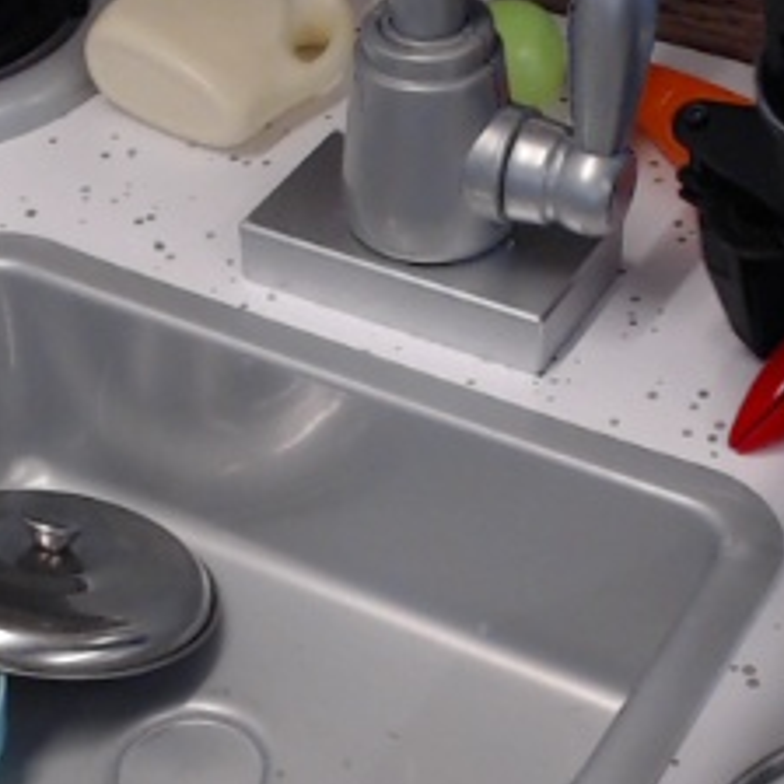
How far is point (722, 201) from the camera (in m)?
0.514
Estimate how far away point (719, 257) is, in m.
0.523
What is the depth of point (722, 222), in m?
0.512
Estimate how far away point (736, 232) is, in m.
0.513
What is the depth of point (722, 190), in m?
0.515
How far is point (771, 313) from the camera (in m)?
0.549
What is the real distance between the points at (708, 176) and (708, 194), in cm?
0.9
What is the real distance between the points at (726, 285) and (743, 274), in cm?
0.9
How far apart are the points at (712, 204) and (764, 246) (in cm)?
1.9
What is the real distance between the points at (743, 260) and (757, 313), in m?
0.026
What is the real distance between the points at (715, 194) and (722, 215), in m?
0.006
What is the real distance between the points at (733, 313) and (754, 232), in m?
0.031
